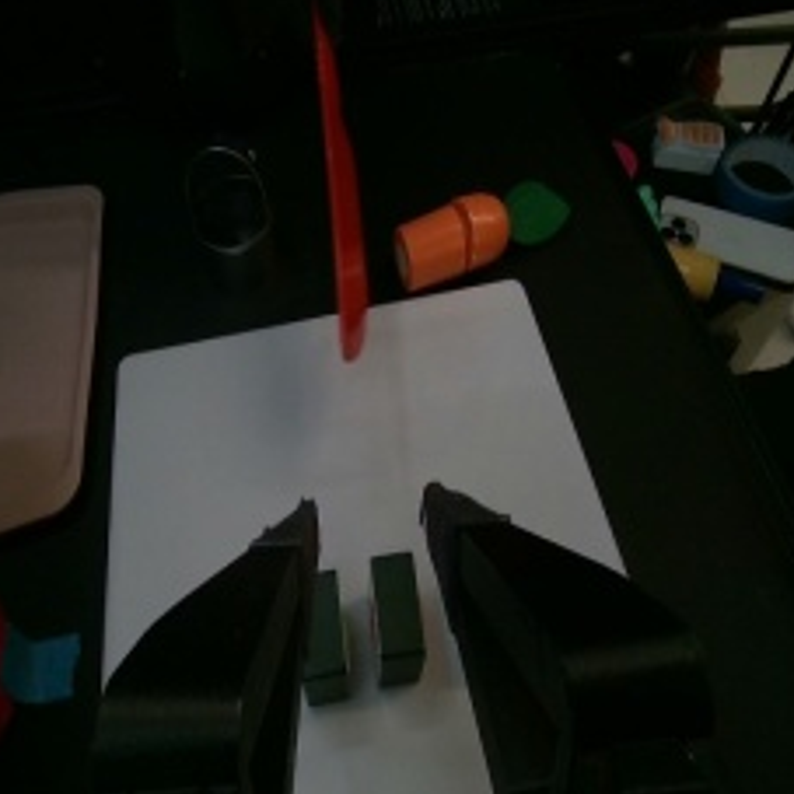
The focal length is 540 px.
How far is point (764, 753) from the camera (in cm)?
24.0
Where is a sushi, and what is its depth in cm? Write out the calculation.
Pixel: (400, 610)
Endpoints: (375, 622), (420, 618)
Size in the image = sqrt((420 - 375)**2 + (622 - 618)**2) = 45 px
Actual size ~ 2.0 cm
Distance = focal length * actual size / size in the image = 540 * 2.0 / 45 = 24.0 cm
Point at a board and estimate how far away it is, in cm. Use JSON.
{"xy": [442, 400], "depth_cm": 32.1}
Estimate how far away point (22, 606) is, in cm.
28.0
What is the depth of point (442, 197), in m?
0.40
